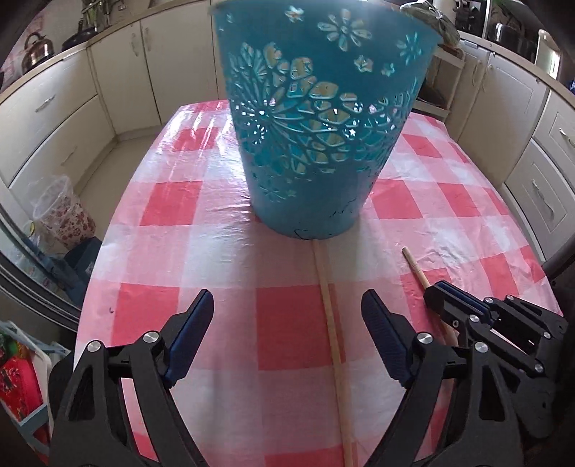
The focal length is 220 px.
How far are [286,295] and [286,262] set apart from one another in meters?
0.03

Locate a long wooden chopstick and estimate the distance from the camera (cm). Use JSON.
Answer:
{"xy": [332, 337], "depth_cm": 12.9}

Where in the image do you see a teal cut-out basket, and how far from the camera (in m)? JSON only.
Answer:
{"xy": [316, 118], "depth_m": 0.086}

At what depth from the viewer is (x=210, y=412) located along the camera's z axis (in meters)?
0.09

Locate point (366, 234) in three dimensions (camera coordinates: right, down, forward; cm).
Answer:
(6.9, 0.1, 18.1)

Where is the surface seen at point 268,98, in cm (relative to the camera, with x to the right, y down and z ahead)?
(-0.8, -6.0, 8.4)

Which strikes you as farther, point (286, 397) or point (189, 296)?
point (189, 296)

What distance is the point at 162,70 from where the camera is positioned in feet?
2.49

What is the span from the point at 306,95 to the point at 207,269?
0.428 ft

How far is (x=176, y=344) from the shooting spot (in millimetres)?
70

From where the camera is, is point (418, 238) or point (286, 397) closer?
point (286, 397)

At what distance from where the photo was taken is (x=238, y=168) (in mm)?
222

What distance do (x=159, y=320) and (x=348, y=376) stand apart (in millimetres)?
131

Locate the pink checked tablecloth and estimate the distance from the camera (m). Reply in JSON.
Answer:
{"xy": [215, 258], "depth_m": 0.160}

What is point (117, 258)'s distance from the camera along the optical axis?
0.15m

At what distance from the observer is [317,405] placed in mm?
102

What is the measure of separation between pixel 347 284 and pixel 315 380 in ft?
0.24

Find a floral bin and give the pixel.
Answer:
(61, 212)

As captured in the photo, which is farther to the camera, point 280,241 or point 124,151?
point 124,151

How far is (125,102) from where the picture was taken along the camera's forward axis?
850 millimetres

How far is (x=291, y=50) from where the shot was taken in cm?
6.2
